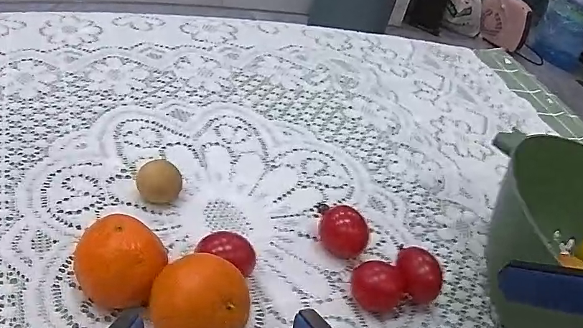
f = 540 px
Q: Is the larger orange @ [116, 262] narrow enough for the fingers, given they open to 2cm?
[a] No
[b] Yes
A: a
Q: Which way must the larger orange @ [116, 262] move to reach the green bowl @ [563, 187], left or right?
[a] right
[b] left
A: a
Q: Which direction on screen, down or up, brings the green bowl @ [563, 187] to the larger orange @ [116, 262]?
[a] up
[b] down
A: b
